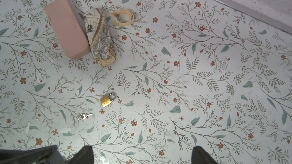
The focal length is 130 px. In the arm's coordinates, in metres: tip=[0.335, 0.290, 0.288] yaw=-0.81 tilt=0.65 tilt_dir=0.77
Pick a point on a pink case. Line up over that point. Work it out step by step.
Pink case: at (66, 27)
Spot straight below the gripper: (142, 118)
Error right in the picture ≈ -0.207 m
Error up in the picture ≈ 0.231 m
Picture right, in the arm's axes = (cos(yaw), sin(yaw)) = (cos(-0.81), sin(-0.81)) = (0.689, -0.724)
Picture up, in the arm's axes = (-sin(yaw), cos(yaw)) = (0.724, 0.689)
Move = error right · picture right + error up · picture up = -0.207 · (0.689, -0.724) + 0.231 · (0.724, 0.689) = (0.025, 0.309) m
Target = tip + move = (0.335, 0.290) + (0.025, 0.309) = (0.360, 0.599) m
Length of the move = √(0.025² + 0.309²) = 0.310 m
Already lined up (within 0.02 m)? 0.310 ≥ 0.02, so no
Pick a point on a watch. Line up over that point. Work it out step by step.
Watch: at (121, 17)
Spot straight below the gripper: (142, 118)
Error right in the picture ≈ -0.061 m
Error up in the picture ≈ 0.279 m
Picture right, in the arm's axes = (cos(yaw), sin(yaw)) = (cos(-0.81), sin(-0.81)) = (0.689, -0.724)
Picture up, in the arm's axes = (-sin(yaw), cos(yaw)) = (0.724, 0.689)
Move = error right · picture right + error up · picture up = -0.061 · (0.689, -0.724) + 0.279 · (0.724, 0.689) = (0.160, 0.236) m
Target = tip + move = (0.335, 0.290) + (0.160, 0.236) = (0.495, 0.526) m
Length of the move = √(0.160² + 0.236²) = 0.285 m
Already lined up (within 0.02 m)? 0.285 ≥ 0.02, so no
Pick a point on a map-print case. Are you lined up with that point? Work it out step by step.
Map-print case: at (99, 41)
Spot straight below the gripper: (142, 118)
Error right in the picture ≈ -0.114 m
Error up in the picture ≈ 0.191 m
Picture right, in the arm's axes = (cos(yaw), sin(yaw)) = (cos(-0.81), sin(-0.81)) = (0.689, -0.724)
Picture up, in the arm's axes = (-sin(yaw), cos(yaw)) = (0.724, 0.689)
Move = error right · picture right + error up · picture up = -0.114 · (0.689, -0.724) + 0.191 · (0.724, 0.689) = (0.060, 0.214) m
Target = tip + move = (0.335, 0.290) + (0.060, 0.214) = (0.395, 0.504) m
Length of the move = √(0.060² + 0.214²) = 0.222 m
Lined up (within 0.02 m)? 0.222 ≥ 0.02, so no
